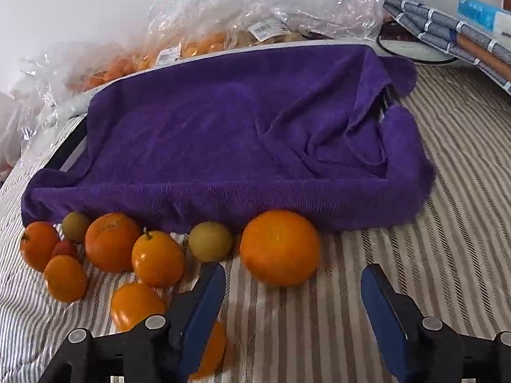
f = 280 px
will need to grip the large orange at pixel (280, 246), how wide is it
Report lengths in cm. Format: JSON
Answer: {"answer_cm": 4.1}
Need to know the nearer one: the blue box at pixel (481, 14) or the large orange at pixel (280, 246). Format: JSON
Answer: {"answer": "large orange"}
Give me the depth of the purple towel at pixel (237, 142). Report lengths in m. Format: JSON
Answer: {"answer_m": 0.218}
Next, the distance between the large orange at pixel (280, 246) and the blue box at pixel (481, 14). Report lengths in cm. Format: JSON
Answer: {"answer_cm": 39.7}
